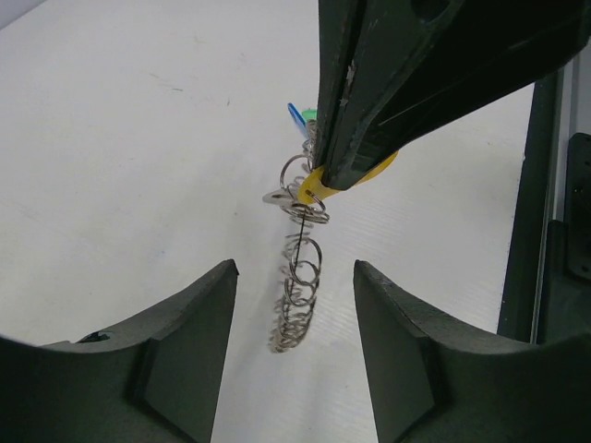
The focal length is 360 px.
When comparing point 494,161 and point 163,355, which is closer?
point 163,355

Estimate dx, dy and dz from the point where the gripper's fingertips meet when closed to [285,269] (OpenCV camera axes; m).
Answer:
(-0.003, 0.018, 0.186)

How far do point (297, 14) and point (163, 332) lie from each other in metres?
0.585

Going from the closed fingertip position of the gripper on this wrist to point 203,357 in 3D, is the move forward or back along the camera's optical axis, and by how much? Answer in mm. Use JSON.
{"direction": "back", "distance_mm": 48}

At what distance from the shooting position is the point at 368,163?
114 mm

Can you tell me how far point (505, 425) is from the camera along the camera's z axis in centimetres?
4.8

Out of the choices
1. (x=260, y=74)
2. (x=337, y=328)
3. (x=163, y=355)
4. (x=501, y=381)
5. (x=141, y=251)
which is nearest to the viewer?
(x=501, y=381)

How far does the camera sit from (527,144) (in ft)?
1.403

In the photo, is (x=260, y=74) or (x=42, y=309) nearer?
(x=42, y=309)

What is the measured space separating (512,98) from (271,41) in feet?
1.092

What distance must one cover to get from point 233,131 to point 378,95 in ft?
1.181

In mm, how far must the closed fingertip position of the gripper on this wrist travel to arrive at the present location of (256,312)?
175

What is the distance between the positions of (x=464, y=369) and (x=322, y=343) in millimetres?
261

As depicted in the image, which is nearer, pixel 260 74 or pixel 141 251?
pixel 141 251

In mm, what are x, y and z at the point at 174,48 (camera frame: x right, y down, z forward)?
(-158, -251, 495)

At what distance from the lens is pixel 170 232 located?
352mm

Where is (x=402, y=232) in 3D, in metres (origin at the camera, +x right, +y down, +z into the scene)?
(0.110, 0.001, 0.358)

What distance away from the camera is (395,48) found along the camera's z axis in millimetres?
70

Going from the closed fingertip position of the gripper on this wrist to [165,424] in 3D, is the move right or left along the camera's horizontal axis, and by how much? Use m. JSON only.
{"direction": "left", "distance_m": 0.024}

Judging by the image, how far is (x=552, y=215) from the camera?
0.375 metres

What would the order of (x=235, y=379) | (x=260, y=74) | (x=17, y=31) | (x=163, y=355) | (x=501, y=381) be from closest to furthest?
(x=501, y=381) < (x=163, y=355) < (x=235, y=379) < (x=260, y=74) < (x=17, y=31)

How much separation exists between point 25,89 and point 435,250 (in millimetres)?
516

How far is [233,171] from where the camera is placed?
391 mm

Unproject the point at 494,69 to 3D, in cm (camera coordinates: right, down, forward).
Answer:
(5.5, -4.3, 9.5)

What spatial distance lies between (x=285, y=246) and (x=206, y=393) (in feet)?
0.800

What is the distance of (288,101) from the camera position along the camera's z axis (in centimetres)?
44.7

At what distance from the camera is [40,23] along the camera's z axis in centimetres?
51.5
